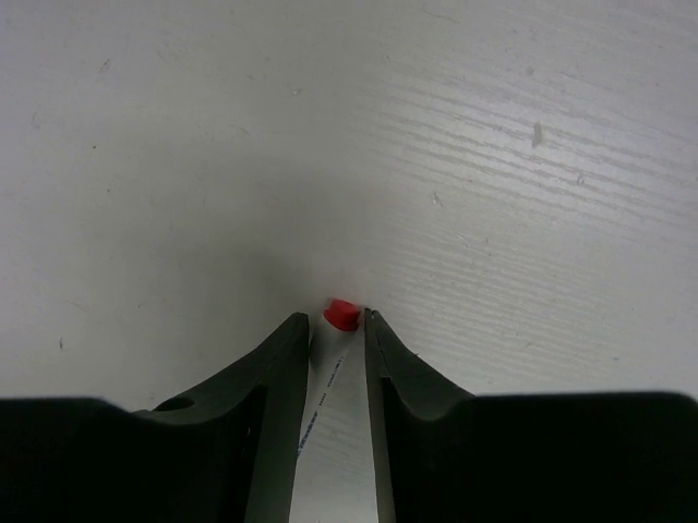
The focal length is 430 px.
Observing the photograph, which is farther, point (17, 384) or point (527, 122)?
point (17, 384)

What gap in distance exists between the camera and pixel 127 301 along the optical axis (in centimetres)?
15.1

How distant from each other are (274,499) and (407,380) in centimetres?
3.7

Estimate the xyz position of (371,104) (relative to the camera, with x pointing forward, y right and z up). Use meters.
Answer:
(0.134, 0.006, 0.050)

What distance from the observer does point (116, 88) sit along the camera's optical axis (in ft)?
0.452

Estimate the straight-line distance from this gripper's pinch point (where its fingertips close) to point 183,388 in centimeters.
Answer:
6.2

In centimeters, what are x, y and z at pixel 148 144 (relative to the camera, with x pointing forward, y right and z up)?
(14.1, -6.6, 4.0)

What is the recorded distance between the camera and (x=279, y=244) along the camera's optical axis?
0.145 m

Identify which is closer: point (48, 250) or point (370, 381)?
point (370, 381)

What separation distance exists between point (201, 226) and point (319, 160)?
0.149 ft

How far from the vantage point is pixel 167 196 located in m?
0.144

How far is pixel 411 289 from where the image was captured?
0.475 ft

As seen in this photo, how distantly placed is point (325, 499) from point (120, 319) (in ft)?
0.331

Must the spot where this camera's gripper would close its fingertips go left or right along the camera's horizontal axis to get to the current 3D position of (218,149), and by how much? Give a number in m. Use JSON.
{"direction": "left", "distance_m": 0.038}

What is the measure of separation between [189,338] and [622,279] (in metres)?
0.149

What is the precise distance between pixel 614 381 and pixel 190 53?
178 millimetres

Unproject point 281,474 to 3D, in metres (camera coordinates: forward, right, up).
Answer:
(0.098, -0.016, -0.048)

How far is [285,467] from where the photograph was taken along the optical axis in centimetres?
10.1

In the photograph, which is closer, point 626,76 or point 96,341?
point 626,76

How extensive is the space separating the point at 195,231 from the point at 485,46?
0.109m

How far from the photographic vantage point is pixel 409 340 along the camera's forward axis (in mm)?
148

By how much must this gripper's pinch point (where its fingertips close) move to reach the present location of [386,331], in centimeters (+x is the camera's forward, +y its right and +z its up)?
(-2.9, 1.5, 0.1)

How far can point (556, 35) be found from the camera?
0.419 ft

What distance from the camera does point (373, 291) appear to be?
14.6cm

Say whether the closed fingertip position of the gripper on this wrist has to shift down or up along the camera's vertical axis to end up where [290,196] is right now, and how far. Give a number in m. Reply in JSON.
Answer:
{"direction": "up", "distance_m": 0.041}
